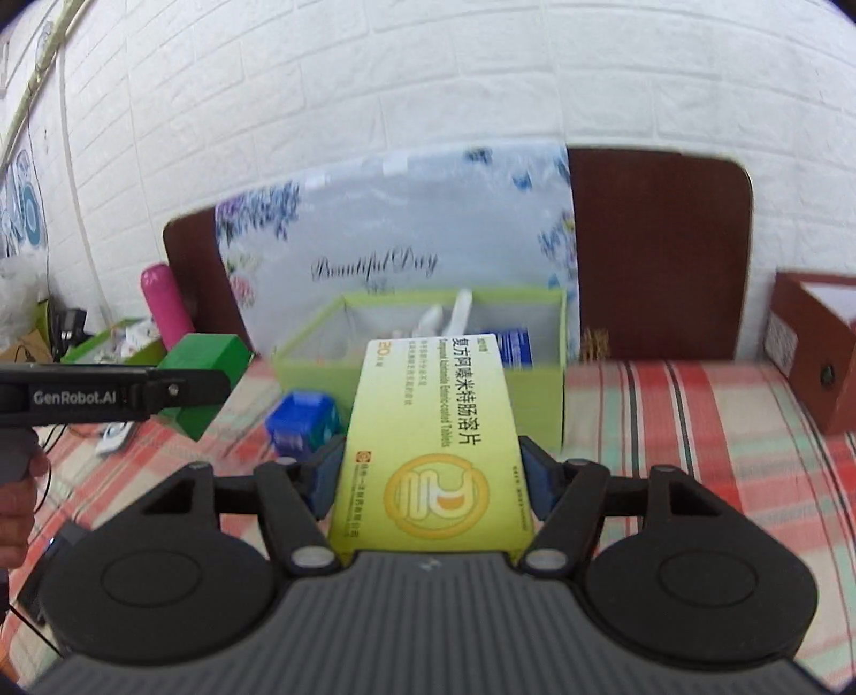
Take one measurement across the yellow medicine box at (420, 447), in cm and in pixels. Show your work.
Real span ≈ 5.3 cm
Opposite edges: (346, 448), (518, 447)
Apparent span = √((518 - 346)² + (448 - 447)²) = 172 px
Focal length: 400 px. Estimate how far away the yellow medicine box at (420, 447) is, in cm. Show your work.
Distance from the camera = focal length × real span / apparent span = 400 × 5.3 / 172 = 12.3 cm
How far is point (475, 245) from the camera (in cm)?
42.9
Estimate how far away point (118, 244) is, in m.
0.649
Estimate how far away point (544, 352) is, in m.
0.450
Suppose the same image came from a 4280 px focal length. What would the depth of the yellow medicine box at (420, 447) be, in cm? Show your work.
Distance from the camera = focal length × real span / apparent span = 4280 × 5.3 / 172 = 131.9 cm
